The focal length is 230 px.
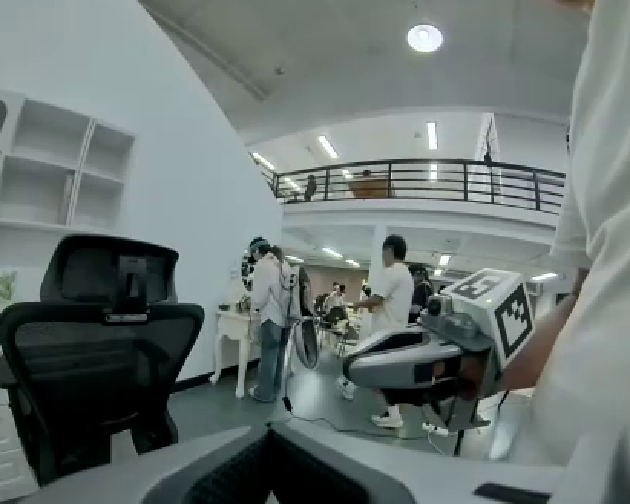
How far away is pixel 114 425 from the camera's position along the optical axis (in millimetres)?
340

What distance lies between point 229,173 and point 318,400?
2425mm

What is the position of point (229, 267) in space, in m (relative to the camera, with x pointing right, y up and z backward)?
(-0.843, -0.136, -2.181)

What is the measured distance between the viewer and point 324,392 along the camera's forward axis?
2237mm

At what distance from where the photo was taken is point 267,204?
2.799 metres

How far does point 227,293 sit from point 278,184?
13.584ft

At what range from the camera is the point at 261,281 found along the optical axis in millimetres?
1786

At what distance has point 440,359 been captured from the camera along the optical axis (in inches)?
7.02

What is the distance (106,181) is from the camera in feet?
3.300

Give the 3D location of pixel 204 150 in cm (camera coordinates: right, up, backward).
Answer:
(-90.9, 91.8, -183.7)

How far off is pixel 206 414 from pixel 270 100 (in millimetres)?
7170

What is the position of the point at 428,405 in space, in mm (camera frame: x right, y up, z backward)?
(125, -150, -201)

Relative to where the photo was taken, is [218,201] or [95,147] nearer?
[95,147]

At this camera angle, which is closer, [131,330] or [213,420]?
[131,330]

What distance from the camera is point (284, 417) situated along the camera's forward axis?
1581 millimetres

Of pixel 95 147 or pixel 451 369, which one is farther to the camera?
pixel 95 147

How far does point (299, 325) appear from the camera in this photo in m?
1.731

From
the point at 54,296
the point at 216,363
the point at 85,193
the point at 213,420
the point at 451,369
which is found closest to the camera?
the point at 451,369

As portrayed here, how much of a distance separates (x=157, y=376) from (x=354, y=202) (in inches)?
176.93

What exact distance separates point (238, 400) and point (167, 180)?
1940 millimetres

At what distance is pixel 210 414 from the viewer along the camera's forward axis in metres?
1.352

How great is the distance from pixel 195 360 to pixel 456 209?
13.478 ft

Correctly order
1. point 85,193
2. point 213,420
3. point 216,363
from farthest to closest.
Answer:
point 216,363 → point 213,420 → point 85,193
